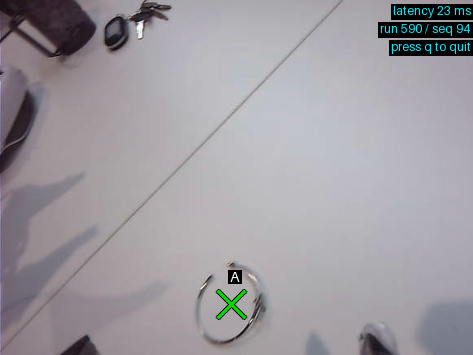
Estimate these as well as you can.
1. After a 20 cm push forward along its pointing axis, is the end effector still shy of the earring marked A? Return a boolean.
False
